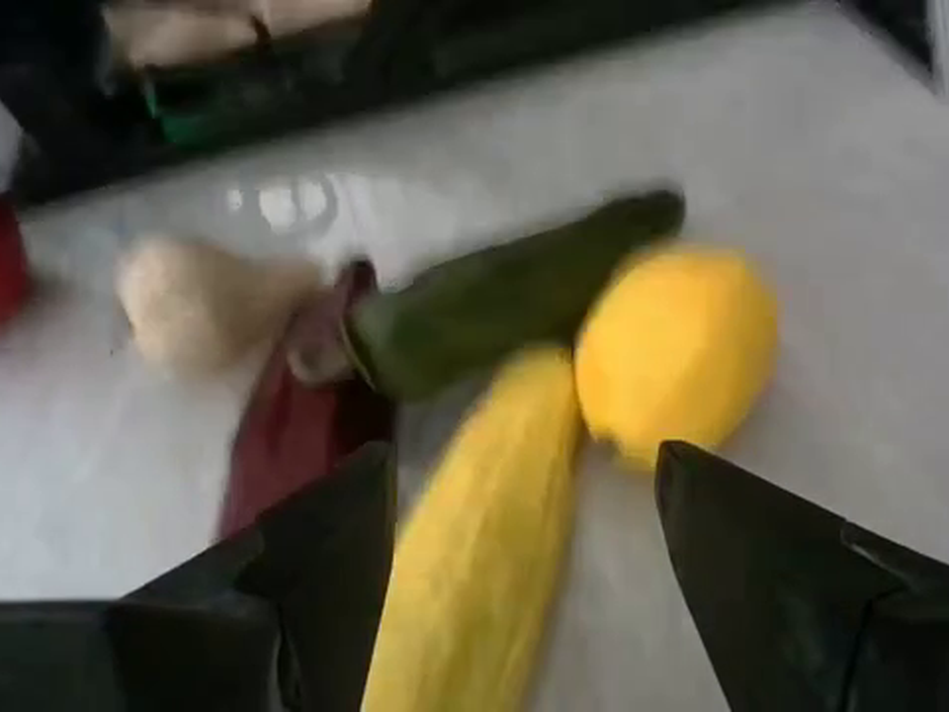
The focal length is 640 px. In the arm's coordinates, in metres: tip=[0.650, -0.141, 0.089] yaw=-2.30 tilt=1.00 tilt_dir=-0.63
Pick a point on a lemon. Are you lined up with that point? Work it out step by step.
Lemon: pixel (675, 347)
Spot straight below the gripper: (543, 579)
Gap right in the picture ≈ 0.036 m
Gap up in the picture ≈ 0.044 m
Picture right, in the arm's axes = (cos(yaw), sin(yaw)) = (cos(-2.30), sin(-2.30)) = (-0.666, -0.746)
Picture up, in the arm's axes = (-sin(yaw), cos(yaw)) = (0.746, -0.666)
Move = gap right × picture right + gap up × picture up = 0.036 × (-0.666, -0.746) + 0.044 × (0.746, -0.666) = (0.009, -0.056) m
Target = tip + move = (0.650, -0.141) + (0.009, -0.056) = (0.659, -0.197) m
Distance to move = √(0.009² + (-0.056)²) = 0.057 m
Lined up (within 0.02 m)? 0.057 ≥ 0.02, so no
